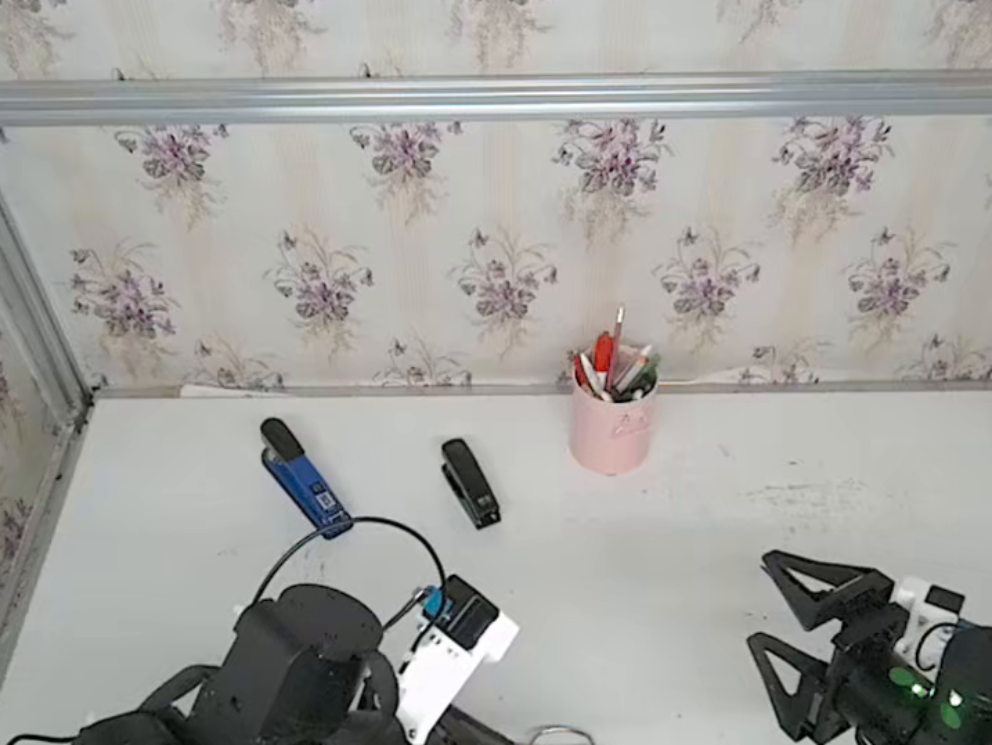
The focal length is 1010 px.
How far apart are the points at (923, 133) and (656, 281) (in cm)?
31.4
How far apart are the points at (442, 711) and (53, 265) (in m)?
0.81
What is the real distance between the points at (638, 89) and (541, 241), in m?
0.20
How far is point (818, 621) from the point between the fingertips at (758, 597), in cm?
9.1
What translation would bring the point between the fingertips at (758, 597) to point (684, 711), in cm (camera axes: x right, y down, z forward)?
-2.4, 13.1, 20.3
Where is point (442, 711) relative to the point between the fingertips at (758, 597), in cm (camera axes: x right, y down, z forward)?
-22.3, 4.4, -18.5
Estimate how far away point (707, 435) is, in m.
1.20
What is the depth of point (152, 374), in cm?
125.0
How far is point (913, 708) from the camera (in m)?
0.65
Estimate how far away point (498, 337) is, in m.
1.21
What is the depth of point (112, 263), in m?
1.12
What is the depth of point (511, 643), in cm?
59.6
